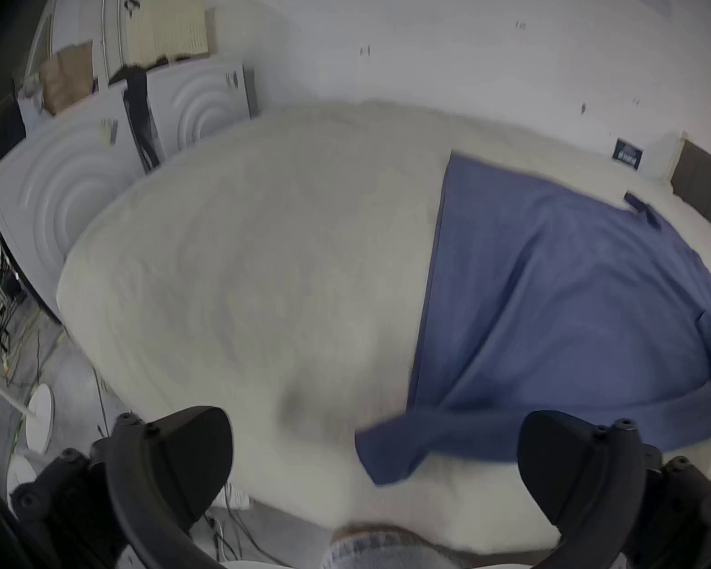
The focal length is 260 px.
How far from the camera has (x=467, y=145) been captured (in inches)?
19.09

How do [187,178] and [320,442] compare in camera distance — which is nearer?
[320,442]

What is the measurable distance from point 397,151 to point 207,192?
0.35m

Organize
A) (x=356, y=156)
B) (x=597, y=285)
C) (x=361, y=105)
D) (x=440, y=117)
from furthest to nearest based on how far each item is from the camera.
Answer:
1. (x=361, y=105)
2. (x=440, y=117)
3. (x=356, y=156)
4. (x=597, y=285)

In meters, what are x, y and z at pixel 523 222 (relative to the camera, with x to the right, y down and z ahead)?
(0.212, -0.079, 0.274)

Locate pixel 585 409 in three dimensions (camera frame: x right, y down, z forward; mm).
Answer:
(177, 100, 131)

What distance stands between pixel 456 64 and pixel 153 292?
47.53 inches

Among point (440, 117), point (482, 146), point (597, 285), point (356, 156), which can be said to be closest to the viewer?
point (597, 285)

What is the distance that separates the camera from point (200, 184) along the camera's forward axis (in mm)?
418

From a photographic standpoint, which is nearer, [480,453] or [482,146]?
[480,453]

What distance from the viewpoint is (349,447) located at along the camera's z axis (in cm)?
14.6

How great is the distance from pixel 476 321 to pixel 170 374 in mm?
267

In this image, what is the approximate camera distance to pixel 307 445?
5.82 inches

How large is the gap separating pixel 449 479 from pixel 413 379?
76mm

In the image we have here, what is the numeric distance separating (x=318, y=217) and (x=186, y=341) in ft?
0.65

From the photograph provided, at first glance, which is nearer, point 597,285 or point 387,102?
point 597,285

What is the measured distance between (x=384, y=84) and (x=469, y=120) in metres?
0.45

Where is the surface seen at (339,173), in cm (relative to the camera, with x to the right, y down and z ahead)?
(-2.8, -17.3, 38.0)

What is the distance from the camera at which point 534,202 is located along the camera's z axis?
12.06 inches

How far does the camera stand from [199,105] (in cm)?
77.8

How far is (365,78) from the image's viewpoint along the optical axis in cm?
91.0

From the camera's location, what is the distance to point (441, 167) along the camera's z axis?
387 millimetres

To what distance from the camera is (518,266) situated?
0.752ft
